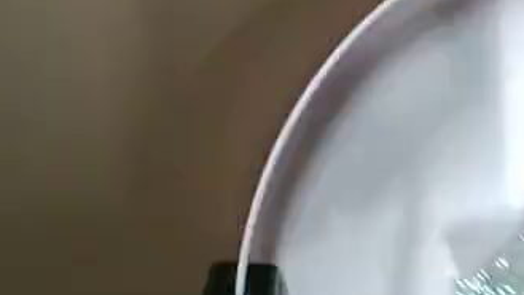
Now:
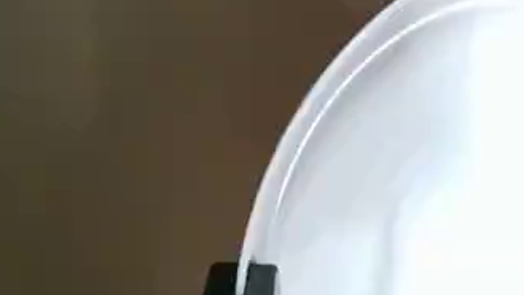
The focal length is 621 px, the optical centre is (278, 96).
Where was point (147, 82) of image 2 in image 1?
out of view
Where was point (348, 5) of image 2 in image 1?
out of view
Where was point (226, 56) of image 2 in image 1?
out of view
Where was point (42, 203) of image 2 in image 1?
out of view
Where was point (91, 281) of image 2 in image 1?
out of view
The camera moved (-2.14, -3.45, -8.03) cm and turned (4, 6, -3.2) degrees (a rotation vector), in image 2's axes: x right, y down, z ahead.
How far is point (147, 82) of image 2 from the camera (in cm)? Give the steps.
In image 1: out of view, so can't triangulate
Estimated depth: about 21.7 cm
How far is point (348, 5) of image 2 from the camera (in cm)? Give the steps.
In image 1: out of view, so can't triangulate
Estimated depth: about 24.7 cm
